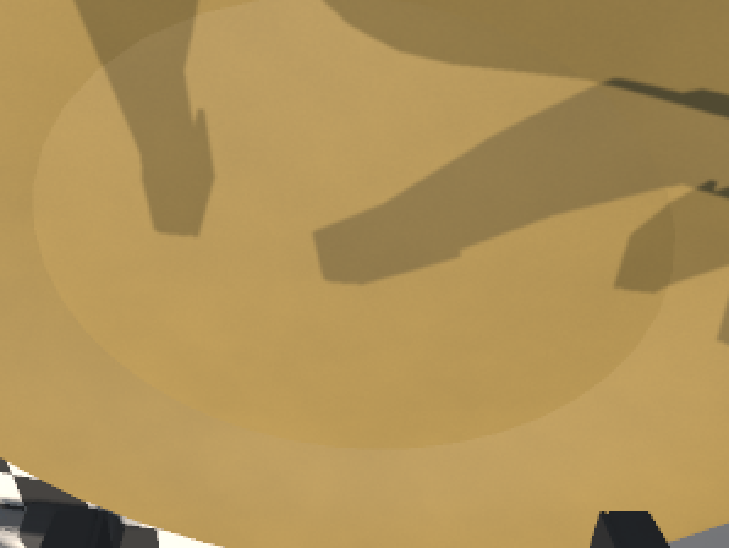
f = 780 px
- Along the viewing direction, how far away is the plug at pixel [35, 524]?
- 27.5 centimetres.
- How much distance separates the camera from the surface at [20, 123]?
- 14.6 centimetres.
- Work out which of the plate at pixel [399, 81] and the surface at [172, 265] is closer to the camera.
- The plate at pixel [399, 81].
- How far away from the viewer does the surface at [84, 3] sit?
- 12.5 centimetres.
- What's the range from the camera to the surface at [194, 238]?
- 16.9 centimetres.
